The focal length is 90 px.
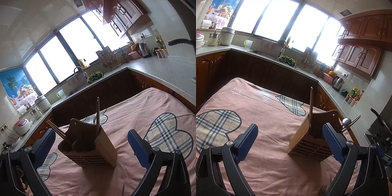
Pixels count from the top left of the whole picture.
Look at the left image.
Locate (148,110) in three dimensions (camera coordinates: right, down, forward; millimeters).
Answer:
(231, 53, 375)

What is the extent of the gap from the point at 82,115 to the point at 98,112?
1363 millimetres

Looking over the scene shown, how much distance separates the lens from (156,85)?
0.559 meters

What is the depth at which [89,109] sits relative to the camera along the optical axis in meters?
1.478

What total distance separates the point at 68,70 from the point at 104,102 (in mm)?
1196

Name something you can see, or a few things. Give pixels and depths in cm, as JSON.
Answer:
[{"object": "fruit-and-palm poster", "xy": [16, 86], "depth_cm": 154.2}]

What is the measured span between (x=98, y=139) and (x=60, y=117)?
1541 mm

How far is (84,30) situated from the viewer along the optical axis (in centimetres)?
164.4

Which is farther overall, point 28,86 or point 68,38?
point 28,86

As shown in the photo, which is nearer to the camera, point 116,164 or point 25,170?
point 25,170

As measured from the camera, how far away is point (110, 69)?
159.5 centimetres

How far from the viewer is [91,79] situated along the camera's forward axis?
1.539 metres

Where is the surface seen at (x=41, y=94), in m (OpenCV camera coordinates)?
(-1.559, -0.130, 2.215)

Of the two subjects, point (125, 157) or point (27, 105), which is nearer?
point (125, 157)

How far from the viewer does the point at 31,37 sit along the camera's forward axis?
1.199 meters

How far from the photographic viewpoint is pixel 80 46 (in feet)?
5.889

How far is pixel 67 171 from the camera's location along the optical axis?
0.277 m

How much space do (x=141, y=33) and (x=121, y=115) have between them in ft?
4.770
